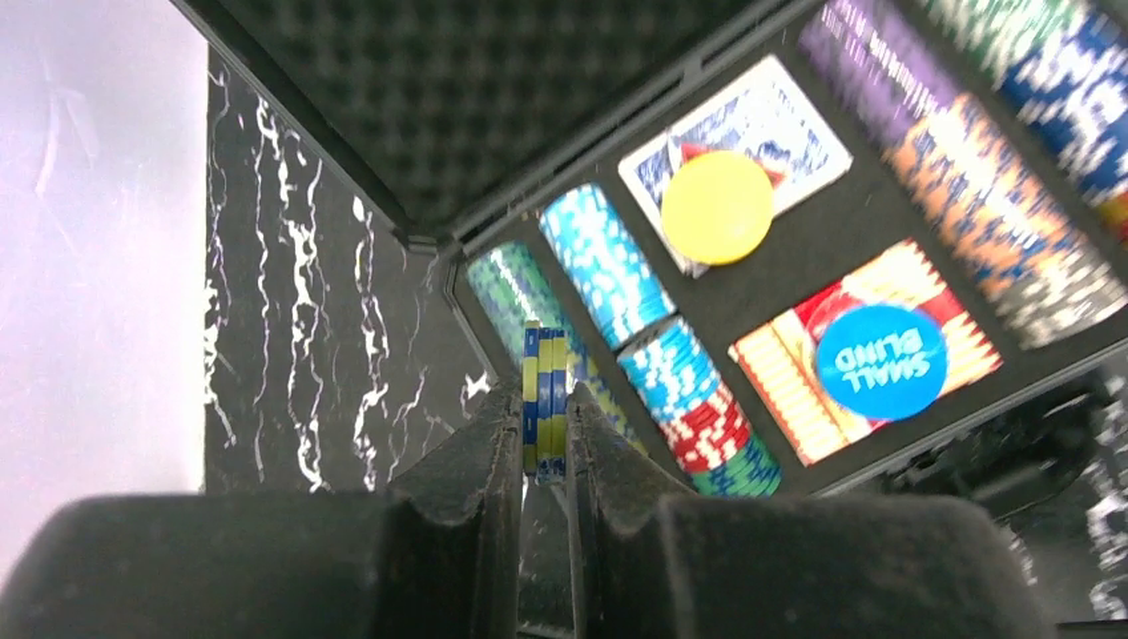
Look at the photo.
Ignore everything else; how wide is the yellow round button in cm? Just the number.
4.9
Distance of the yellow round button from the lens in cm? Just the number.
26.2
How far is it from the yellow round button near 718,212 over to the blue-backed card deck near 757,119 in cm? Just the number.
5.3
